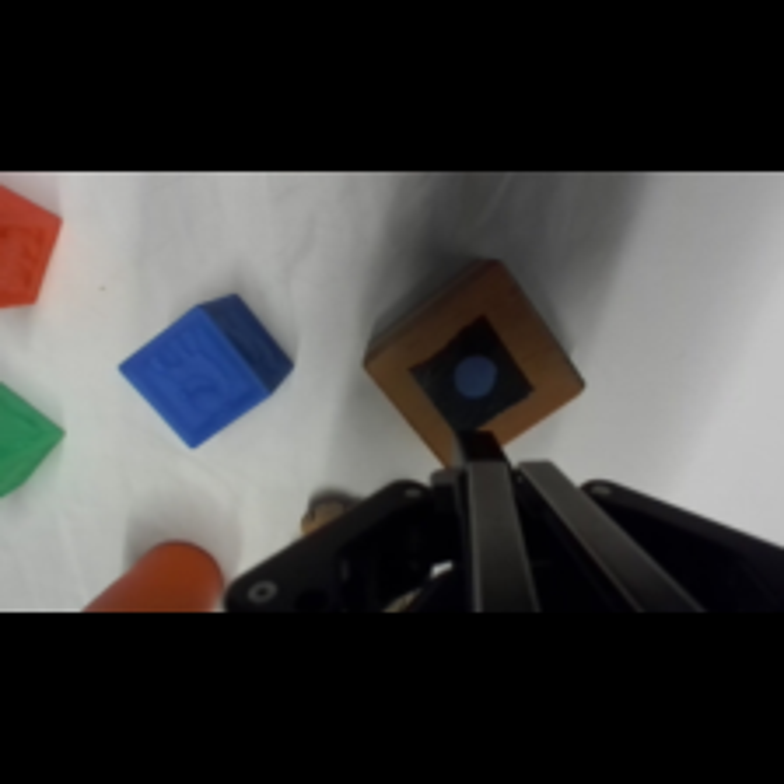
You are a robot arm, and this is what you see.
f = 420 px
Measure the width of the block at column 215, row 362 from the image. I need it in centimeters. I'd estimate 6.8 centimeters.
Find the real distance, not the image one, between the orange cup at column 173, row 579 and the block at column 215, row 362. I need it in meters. That's roughly 0.151 meters.
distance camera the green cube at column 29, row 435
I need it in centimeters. Close to 25.9 centimeters.
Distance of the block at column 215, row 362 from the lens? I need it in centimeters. Somewhere near 21.5 centimeters.
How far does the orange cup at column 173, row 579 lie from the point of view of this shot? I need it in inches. About 10.5 inches from the camera.
